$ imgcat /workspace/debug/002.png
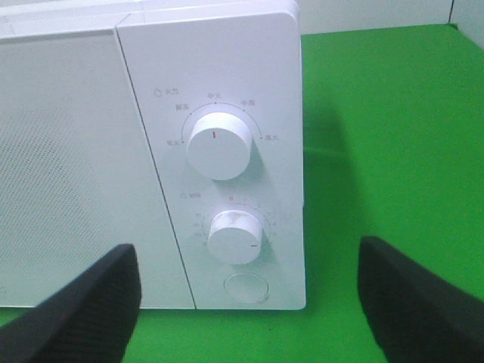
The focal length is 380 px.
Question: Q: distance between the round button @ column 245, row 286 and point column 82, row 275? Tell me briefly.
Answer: 22.0 cm

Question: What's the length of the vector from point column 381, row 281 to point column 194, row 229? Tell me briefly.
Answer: Roughly 17.5 cm.

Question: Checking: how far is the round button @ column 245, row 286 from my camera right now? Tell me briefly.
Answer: I'd estimate 30.2 cm.

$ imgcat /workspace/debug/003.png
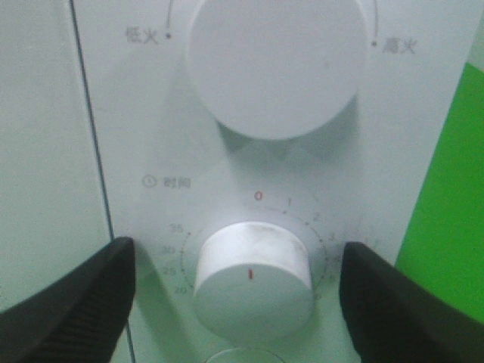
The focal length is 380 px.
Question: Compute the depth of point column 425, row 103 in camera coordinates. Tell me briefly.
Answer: The depth is 9.6 cm.

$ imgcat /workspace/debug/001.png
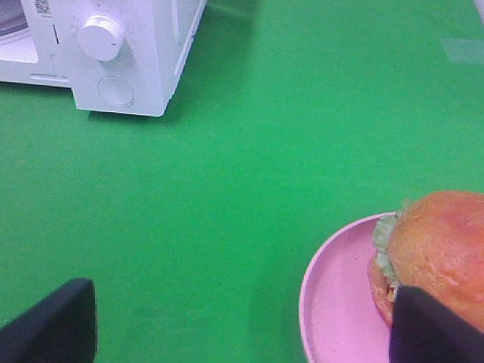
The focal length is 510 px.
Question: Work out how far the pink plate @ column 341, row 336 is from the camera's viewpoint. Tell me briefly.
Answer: Depth: 36.6 cm.

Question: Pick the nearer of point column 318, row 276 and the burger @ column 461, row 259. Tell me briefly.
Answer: The burger @ column 461, row 259, by the look of it.

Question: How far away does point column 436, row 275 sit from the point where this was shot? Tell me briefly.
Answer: 31.1 cm.

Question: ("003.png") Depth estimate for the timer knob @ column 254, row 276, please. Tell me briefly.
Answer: Estimated at 10.5 cm.

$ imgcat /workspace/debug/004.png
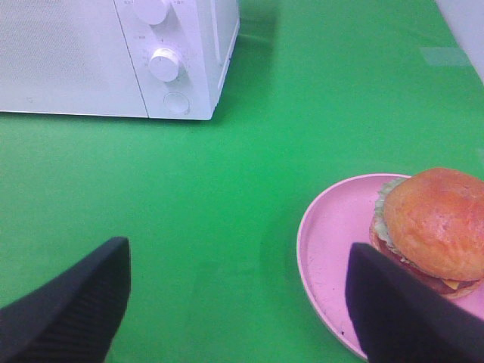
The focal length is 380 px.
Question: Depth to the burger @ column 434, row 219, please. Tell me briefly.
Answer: Roughly 28.2 cm from the viewpoint.

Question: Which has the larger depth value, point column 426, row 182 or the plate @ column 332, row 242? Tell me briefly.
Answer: That's the plate @ column 332, row 242.

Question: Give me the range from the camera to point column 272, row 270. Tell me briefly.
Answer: Its depth is about 38.5 cm.

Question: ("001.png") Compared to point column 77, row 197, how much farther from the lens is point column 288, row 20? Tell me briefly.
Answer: That's about 22.5 cm.

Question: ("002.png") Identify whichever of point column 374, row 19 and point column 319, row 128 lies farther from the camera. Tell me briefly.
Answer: Point column 374, row 19 is the farther one.

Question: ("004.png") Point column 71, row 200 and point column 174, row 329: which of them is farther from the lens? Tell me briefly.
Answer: That would be point column 71, row 200.

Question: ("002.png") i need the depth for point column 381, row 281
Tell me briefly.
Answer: Somewhere near 10.7 cm.

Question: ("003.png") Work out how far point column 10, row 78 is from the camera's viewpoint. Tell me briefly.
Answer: I'd estimate 9.3 cm.

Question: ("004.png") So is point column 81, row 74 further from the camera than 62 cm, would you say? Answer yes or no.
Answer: No.

